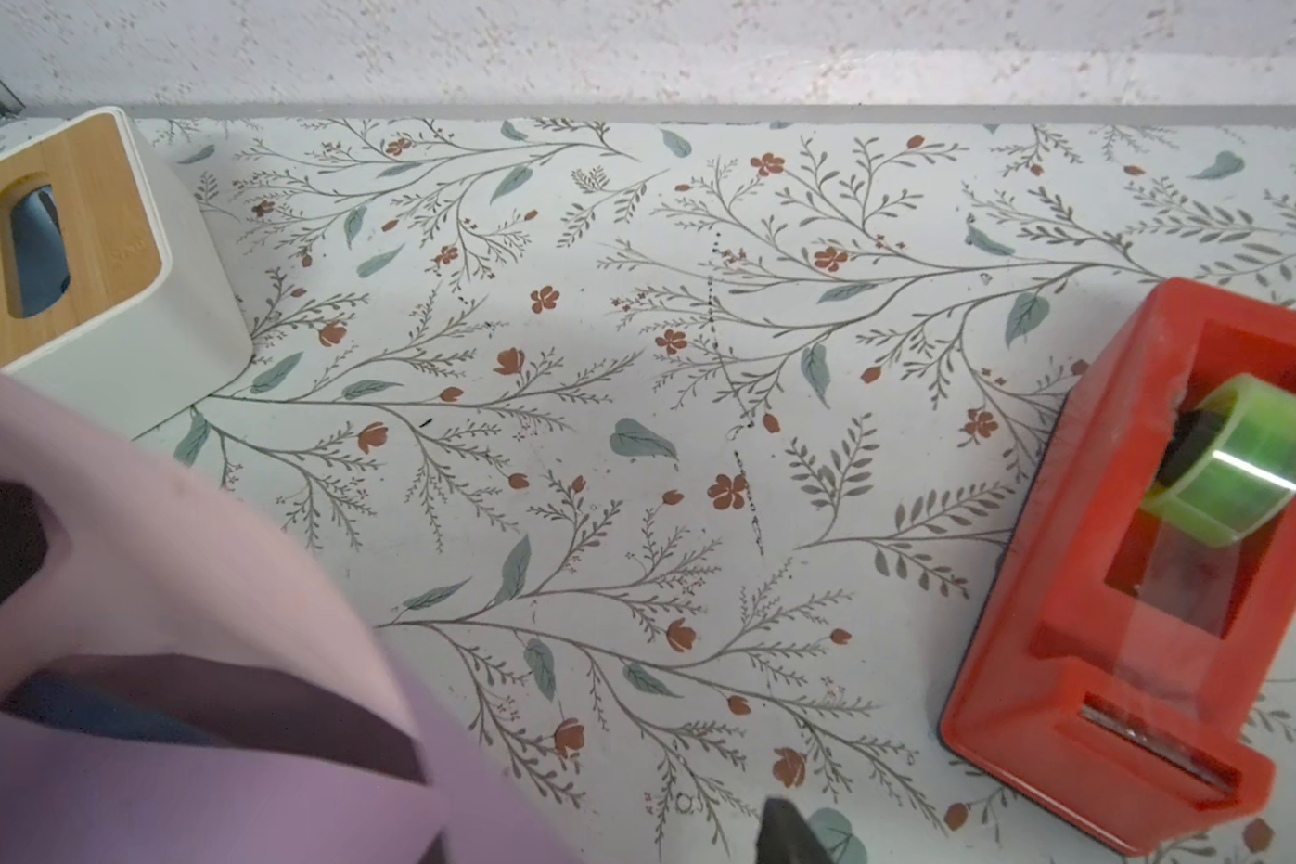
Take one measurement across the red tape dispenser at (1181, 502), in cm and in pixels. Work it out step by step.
Physical size ≈ 16.0 cm
Edge pixels: (1083, 829), (1244, 298)
Size in the image = √((1244 − 1083)² + (829 − 298)²) = 555 px
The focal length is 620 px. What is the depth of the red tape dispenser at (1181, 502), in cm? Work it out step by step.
Distance from the camera = focal length × physical size / size in the image = 620 × 16.0 / 555 = 17.9 cm
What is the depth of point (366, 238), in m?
0.37
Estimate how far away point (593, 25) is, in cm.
39.8
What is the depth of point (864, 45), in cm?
37.5
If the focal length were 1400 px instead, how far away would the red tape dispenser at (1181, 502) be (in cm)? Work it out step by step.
Distance from the camera = focal length × physical size / size in the image = 1400 × 16.0 / 555 = 40.4 cm
